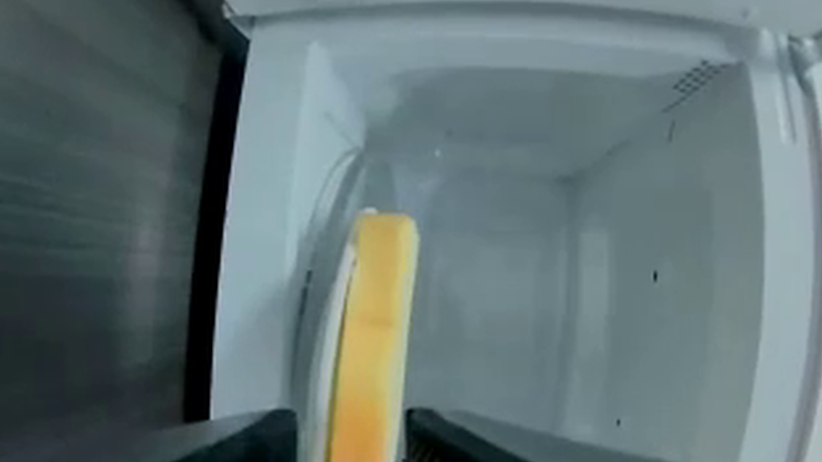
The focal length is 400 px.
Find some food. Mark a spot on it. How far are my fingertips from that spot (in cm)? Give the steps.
Where the fingertips would meet: pixel (386, 407), depth ≈ 11.0 cm
Food: pixel (374, 345), depth ≈ 12.3 cm
Ahead = object depth − fingertip depth = 12.3 − 11.0 = 1.3 cm
Right of the fingertips ≈ -0.3 cm
Down from the fingertips ≈ -1.5 cm
Straight-line distance = √(ahead² + right² + down²) = √(1.3² + (-0.3)² + (-1.5)²) = 2.0 cm
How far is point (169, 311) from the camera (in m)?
0.145
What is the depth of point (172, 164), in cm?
14.4
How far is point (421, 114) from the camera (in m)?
0.245
